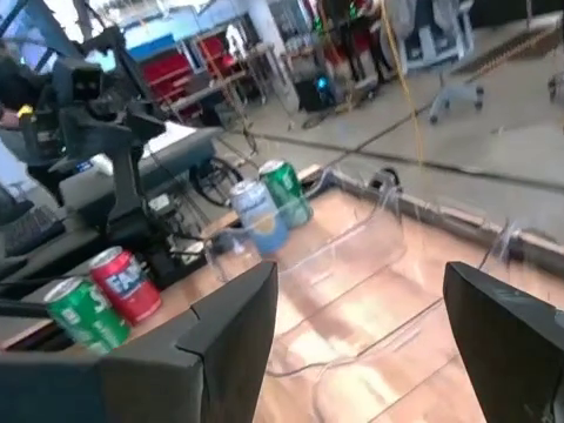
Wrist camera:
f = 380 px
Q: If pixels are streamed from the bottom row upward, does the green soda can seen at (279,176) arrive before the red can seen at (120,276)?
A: no
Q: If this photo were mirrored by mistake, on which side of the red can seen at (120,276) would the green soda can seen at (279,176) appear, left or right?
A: left
